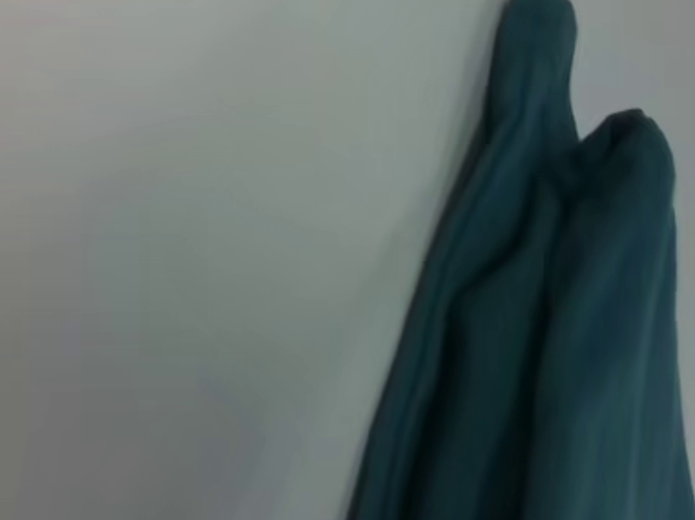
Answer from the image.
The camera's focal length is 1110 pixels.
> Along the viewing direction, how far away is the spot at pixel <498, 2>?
10.2 in
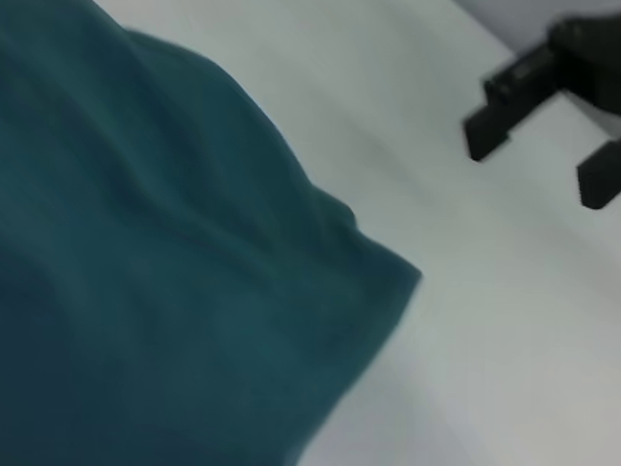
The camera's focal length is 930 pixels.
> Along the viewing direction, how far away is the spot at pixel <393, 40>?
26.1 in
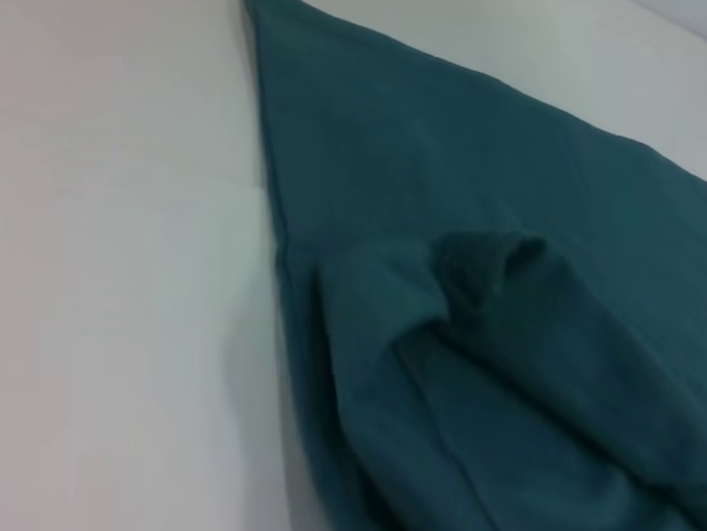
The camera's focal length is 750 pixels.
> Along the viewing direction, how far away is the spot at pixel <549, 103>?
21.8 in
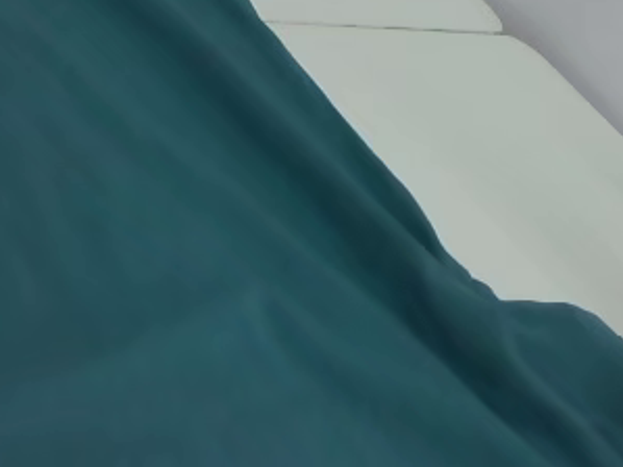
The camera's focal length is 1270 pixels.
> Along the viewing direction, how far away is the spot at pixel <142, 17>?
21.7 in
